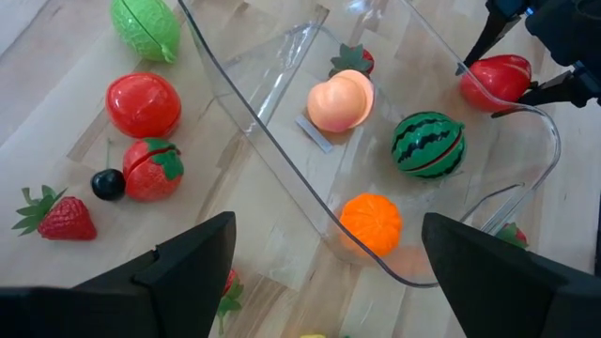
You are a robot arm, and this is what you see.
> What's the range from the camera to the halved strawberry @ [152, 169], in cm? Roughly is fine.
Approx. 22 centimetres
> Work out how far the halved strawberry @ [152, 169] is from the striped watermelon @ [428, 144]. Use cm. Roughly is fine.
Approx. 21 centimetres
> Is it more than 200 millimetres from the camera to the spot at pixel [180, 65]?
Yes
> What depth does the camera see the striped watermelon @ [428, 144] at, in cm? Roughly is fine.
Approx. 25 centimetres
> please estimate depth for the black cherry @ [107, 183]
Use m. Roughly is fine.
Approx. 0.23 metres
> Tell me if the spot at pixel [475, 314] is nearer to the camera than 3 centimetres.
No
